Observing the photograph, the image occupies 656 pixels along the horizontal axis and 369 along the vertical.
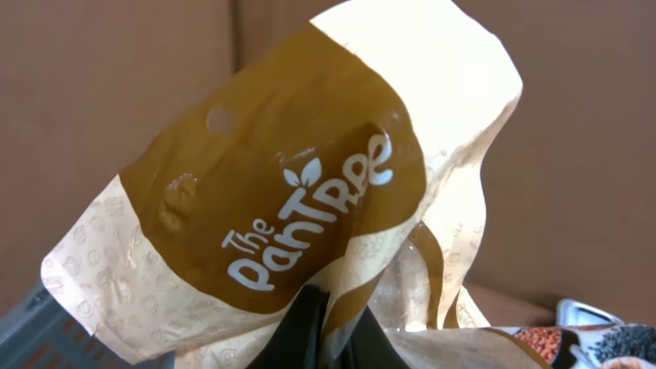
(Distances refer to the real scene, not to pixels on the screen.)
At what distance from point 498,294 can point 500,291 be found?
0.038 ft

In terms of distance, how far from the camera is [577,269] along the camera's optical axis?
565mm

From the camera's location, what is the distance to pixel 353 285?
0.241 ft

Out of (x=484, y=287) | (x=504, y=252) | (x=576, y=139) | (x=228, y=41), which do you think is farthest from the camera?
(x=484, y=287)

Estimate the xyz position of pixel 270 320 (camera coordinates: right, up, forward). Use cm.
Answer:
(-1.7, -3.8, 9.5)

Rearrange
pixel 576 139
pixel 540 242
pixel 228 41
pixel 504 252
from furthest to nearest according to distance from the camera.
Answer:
pixel 504 252, pixel 540 242, pixel 228 41, pixel 576 139

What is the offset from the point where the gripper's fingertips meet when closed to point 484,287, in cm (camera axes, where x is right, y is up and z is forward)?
(30.8, -16.8, 56.1)

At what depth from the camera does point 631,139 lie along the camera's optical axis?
0.424m

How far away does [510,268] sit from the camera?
0.623 m

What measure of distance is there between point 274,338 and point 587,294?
2.372 feet

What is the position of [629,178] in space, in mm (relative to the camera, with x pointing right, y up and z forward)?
(413, 10, 452)

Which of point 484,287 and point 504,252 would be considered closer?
point 504,252

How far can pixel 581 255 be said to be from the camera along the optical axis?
54.9 centimetres

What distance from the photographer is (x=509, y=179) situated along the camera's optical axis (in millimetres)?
524

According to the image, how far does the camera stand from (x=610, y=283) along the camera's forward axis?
1.827ft

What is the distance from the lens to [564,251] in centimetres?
55.7

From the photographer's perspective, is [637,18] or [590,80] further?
[590,80]

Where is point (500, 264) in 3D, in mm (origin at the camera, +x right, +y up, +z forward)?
(325, -150, 627)

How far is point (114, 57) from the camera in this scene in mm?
399

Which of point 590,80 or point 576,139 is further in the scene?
point 576,139

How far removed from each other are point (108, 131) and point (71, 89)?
6.7 centimetres

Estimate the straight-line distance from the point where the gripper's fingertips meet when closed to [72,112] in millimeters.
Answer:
434

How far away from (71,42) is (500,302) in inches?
30.24

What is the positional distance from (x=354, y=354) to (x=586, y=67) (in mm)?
490

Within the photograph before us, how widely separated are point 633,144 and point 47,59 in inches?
27.55

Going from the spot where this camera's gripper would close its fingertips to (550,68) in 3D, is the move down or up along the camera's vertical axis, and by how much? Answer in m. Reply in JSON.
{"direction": "up", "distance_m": 0.182}

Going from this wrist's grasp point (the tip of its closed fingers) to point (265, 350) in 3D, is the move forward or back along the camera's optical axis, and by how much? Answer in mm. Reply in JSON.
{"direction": "back", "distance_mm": 35}
